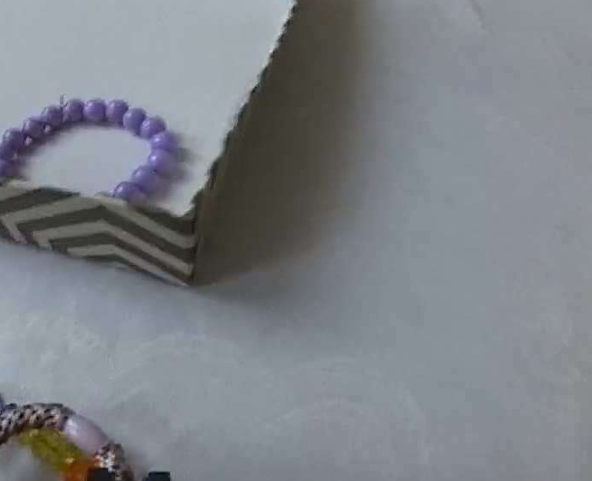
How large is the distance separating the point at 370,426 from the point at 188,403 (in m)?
0.054

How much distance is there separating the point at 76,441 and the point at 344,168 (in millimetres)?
137

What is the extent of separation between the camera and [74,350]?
14.3 cm

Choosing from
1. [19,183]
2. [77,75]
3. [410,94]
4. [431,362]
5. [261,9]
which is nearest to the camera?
[19,183]

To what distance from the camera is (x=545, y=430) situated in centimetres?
15.5

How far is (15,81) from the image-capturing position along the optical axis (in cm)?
21.1

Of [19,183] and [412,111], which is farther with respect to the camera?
[412,111]

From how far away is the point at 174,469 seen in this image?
0.421 feet

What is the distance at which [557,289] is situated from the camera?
0.620ft

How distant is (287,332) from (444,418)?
0.056 m

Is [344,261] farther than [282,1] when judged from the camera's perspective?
No

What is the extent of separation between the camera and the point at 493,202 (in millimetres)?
207

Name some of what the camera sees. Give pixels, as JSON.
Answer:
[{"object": "purple bead bracelet", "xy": [92, 134]}]

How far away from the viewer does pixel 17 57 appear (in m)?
0.223

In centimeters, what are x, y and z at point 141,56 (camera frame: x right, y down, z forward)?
(-6.5, -8.8, 22.8)

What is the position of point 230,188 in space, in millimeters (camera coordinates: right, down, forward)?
(-23, -19, 187)

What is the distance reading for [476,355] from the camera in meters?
0.166

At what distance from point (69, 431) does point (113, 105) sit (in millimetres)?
129
